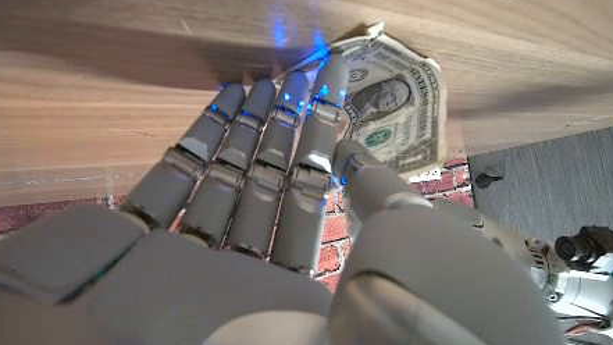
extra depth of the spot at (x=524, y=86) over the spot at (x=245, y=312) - 22.9 centimeters
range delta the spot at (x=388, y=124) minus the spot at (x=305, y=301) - 8.5 centimeters
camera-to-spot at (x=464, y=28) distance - 15.5 centimeters
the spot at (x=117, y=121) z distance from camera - 18.5 centimeters
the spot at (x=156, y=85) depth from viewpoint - 14.8 centimeters
